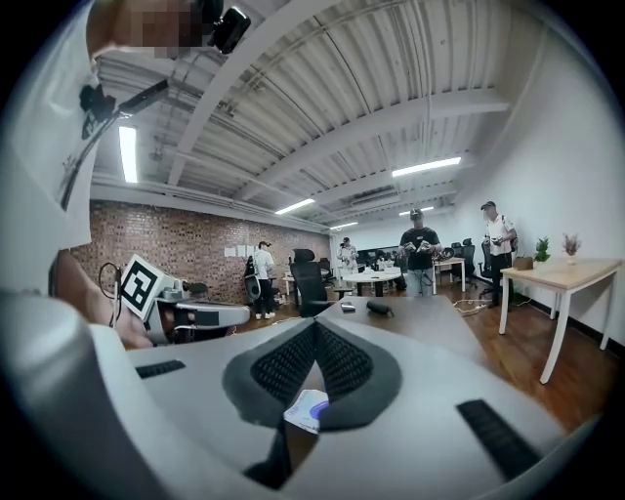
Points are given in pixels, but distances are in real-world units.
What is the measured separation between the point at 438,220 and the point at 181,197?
7.59 m

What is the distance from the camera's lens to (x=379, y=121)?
1513mm

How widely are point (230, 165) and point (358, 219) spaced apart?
4857 millimetres

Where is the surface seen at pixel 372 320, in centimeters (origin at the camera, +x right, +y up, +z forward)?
(32.0, -40.4, 70.6)

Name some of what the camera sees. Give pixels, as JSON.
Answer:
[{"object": "pack", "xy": [307, 409]}]

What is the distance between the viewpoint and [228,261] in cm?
342.2

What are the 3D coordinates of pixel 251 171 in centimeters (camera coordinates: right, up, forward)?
(-130.6, 158.4, 282.4)

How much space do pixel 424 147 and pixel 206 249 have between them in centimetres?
506.2

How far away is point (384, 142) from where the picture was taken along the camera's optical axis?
7.063 ft

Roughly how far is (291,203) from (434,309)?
4.50 meters

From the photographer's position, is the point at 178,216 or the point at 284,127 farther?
the point at 178,216

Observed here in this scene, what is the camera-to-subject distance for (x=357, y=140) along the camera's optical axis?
176.3cm

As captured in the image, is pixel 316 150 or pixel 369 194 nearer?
pixel 316 150

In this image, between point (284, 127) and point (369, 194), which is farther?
point (369, 194)

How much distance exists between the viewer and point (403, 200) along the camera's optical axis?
4296 millimetres

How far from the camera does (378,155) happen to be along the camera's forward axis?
255.1 centimetres

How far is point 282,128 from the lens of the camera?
1.84m

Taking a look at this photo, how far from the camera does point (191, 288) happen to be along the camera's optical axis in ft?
8.38
